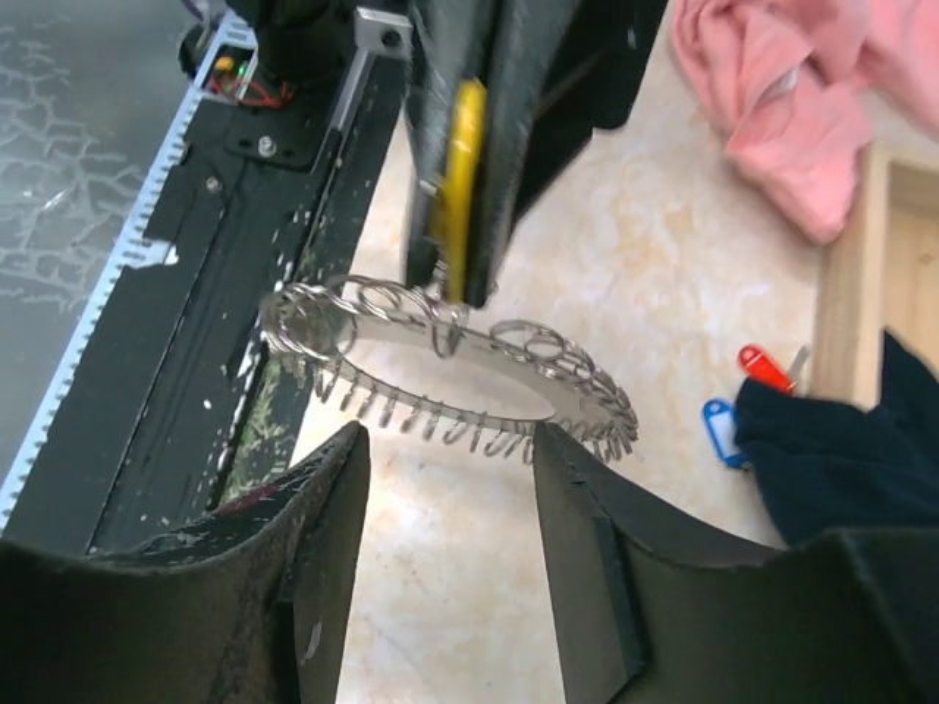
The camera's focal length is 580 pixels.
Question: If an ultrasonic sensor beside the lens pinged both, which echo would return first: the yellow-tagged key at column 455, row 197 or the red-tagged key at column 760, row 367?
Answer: the yellow-tagged key

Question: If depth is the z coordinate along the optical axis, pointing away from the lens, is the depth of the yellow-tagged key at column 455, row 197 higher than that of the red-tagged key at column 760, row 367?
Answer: no

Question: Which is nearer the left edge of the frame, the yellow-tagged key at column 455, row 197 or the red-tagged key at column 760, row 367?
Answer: the yellow-tagged key

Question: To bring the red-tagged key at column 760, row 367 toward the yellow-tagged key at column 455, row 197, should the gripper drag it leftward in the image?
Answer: yes

